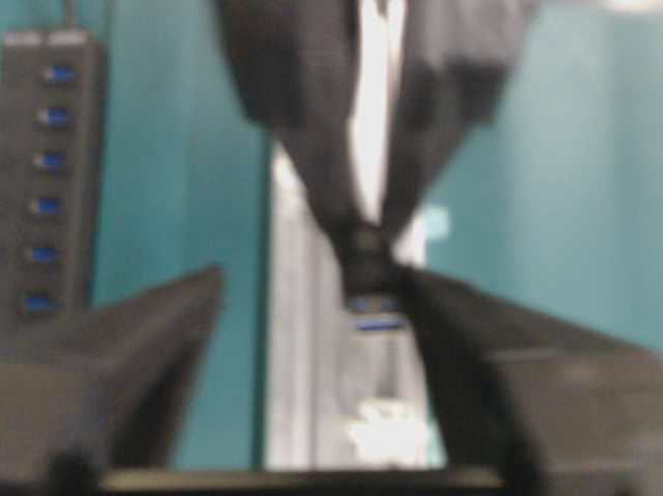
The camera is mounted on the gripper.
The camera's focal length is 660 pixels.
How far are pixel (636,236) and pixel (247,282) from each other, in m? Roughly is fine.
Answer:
0.17
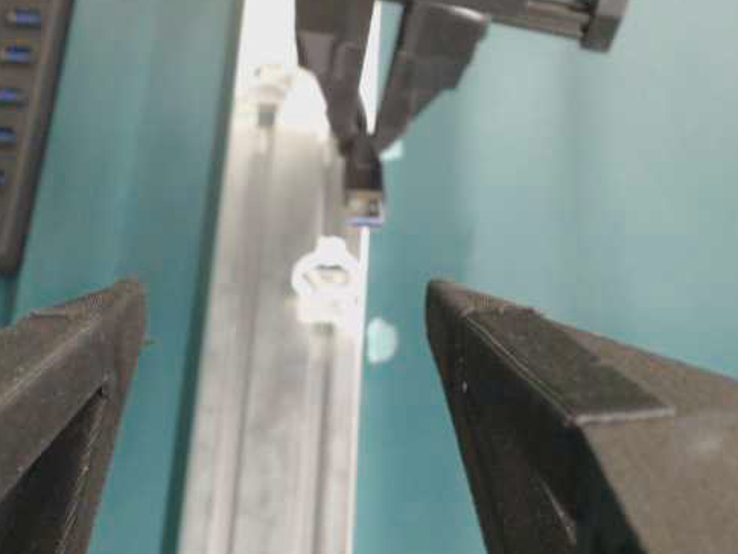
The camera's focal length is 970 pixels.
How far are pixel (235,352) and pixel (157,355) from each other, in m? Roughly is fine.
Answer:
0.04
